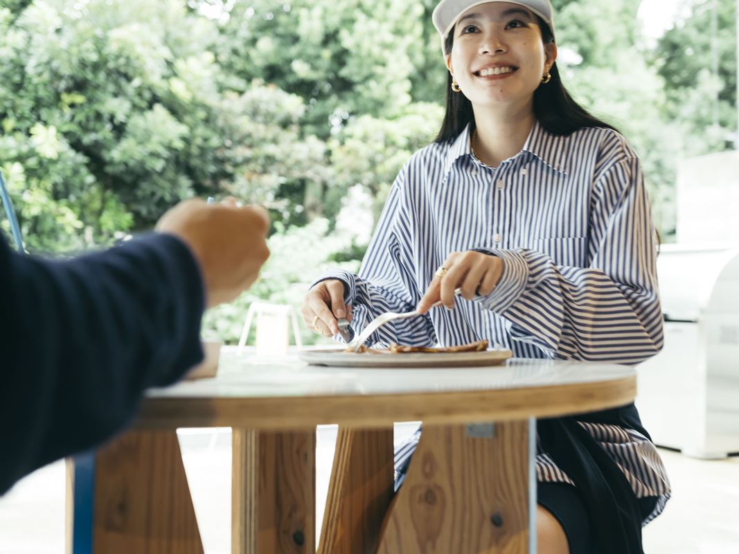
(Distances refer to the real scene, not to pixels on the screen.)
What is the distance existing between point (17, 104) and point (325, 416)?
7046 millimetres

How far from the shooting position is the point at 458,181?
5.02ft

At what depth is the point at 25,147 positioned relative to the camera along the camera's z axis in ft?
22.5

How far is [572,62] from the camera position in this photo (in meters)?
8.65

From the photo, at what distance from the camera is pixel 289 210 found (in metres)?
8.05

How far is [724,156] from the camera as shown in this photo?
4984mm

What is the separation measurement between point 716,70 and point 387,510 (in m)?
8.43

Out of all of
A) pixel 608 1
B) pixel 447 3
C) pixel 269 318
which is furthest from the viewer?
pixel 608 1

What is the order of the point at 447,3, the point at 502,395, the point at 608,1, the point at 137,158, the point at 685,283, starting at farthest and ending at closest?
1. the point at 608,1
2. the point at 137,158
3. the point at 685,283
4. the point at 447,3
5. the point at 502,395

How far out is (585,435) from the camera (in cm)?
121

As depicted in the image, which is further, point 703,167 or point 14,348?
point 703,167

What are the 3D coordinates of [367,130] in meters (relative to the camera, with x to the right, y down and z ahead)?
(-0.02, -1.38, 8.00)

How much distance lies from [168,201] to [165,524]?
22.3 ft

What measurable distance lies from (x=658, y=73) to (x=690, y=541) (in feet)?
22.4

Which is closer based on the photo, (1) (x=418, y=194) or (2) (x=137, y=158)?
(1) (x=418, y=194)

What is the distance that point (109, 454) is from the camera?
37.1 inches

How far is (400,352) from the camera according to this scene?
1.04 metres

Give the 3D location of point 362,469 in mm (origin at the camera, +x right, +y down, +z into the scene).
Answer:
(-10, 284, 1257)

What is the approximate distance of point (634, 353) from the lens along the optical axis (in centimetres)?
122

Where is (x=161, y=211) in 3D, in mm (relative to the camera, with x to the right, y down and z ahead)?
(-1854, -582, 7562)

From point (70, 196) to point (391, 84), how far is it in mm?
3101

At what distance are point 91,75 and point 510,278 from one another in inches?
264

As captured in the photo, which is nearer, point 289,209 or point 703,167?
point 703,167
